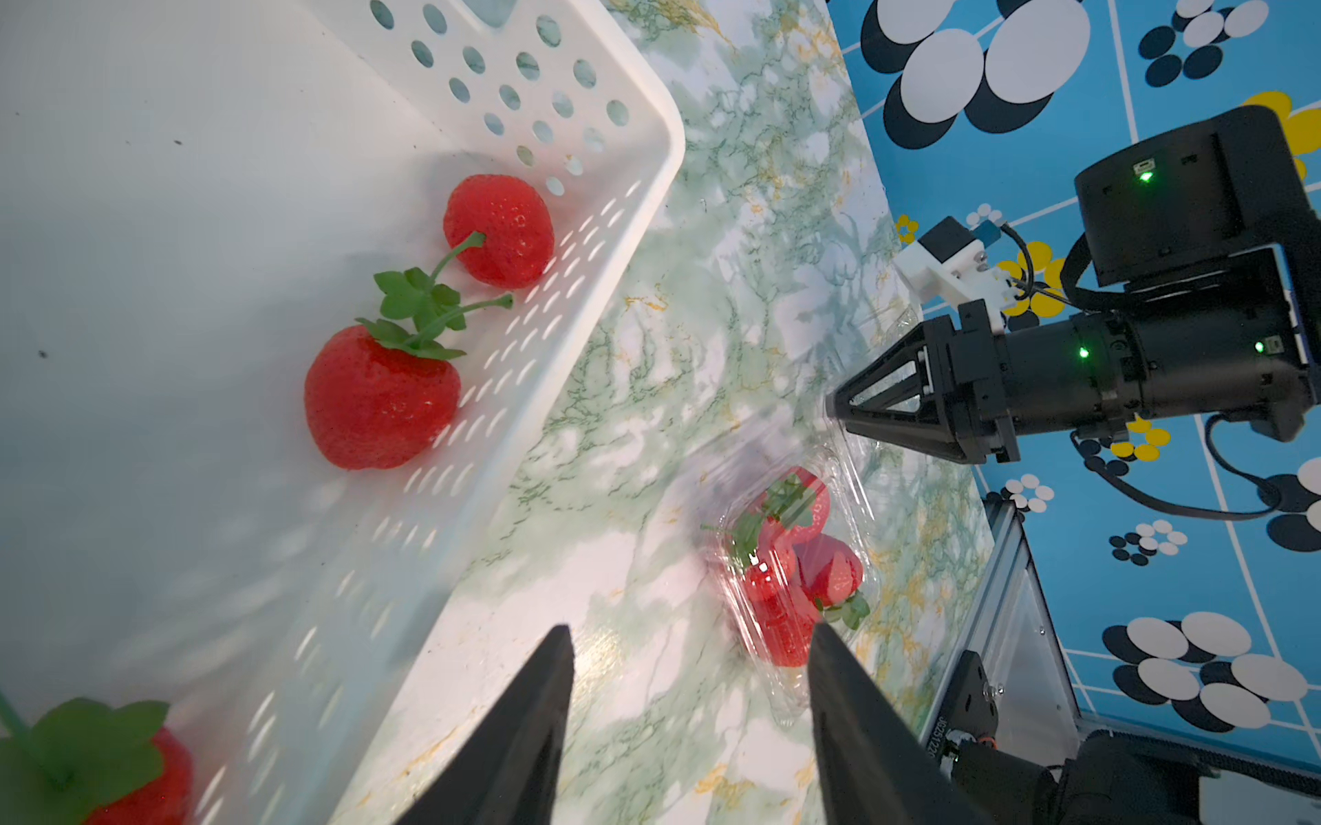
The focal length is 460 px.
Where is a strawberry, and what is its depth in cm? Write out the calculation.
Pixel: (497, 207)
Edges: (444, 232), (553, 232)
Size in the image = 553 - 444 = 109 px
Actual size ~ 3.9 cm
Depth = focal length * actual size / size in the image = 460 * 3.9 / 109 = 16.5 cm
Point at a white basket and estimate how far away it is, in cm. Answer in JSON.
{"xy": [254, 711], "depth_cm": 12.2}
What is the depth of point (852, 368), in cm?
37.7
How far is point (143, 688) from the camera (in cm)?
11.8
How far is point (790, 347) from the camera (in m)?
0.328
